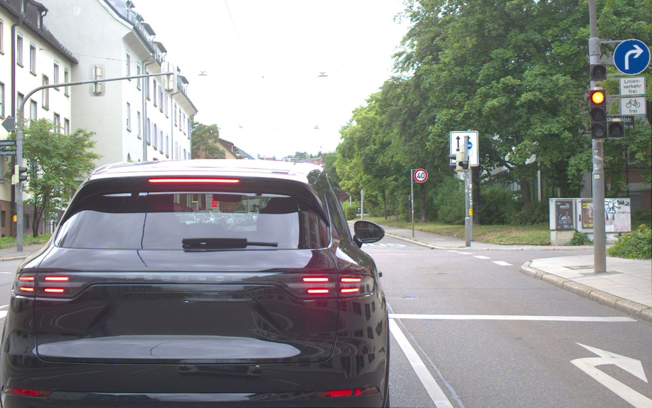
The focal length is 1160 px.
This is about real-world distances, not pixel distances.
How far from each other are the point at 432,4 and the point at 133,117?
1065 inches

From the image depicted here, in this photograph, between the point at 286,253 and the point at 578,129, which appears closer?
the point at 286,253

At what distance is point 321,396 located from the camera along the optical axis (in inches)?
211

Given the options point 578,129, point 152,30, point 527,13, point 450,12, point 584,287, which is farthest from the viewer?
point 152,30

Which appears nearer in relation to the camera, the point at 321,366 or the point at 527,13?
the point at 321,366

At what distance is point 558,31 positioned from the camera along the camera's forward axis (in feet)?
138

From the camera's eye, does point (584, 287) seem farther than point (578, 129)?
No

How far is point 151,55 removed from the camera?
75706 mm

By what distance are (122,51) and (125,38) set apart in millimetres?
744

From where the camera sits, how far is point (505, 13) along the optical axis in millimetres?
42103

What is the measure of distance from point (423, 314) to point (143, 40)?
58.9 metres

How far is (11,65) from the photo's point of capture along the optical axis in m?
52.4

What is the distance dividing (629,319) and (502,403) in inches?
246

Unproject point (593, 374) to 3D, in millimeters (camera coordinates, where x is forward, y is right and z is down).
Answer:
(9842, 2277, 1462)

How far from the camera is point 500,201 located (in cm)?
6090

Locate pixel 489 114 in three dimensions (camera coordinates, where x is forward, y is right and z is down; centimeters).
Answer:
(4235, 601, -308)

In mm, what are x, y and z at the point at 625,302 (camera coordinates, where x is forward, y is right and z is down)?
(15322, 3969, 1340)

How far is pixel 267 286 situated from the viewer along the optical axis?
530 cm

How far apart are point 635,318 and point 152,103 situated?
6443cm

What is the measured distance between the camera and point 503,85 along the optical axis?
42411 mm

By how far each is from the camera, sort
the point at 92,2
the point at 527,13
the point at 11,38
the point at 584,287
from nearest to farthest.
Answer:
the point at 584,287 < the point at 527,13 < the point at 11,38 < the point at 92,2

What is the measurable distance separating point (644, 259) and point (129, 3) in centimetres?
5281

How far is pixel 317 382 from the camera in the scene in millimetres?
5318
